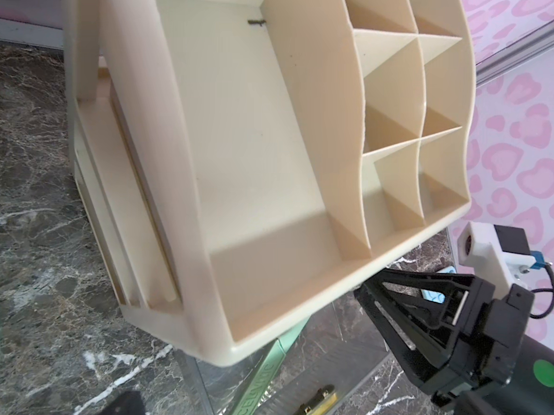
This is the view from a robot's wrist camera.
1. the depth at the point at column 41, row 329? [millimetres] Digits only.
287
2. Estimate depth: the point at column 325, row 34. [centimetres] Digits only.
15.0
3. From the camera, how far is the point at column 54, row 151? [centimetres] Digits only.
32.3
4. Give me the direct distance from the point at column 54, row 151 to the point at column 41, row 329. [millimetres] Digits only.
156
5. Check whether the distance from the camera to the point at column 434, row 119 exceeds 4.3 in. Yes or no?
Yes
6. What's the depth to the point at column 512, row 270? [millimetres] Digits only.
249
